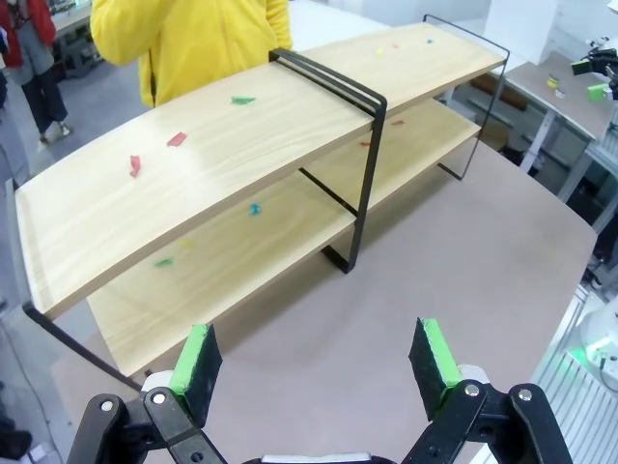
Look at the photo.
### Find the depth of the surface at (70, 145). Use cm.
233.3 centimeters

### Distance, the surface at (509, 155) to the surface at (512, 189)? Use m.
1.995 meters

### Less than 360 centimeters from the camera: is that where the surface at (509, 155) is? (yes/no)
Yes

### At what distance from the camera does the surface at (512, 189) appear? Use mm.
822 millimeters

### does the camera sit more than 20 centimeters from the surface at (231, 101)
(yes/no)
Yes

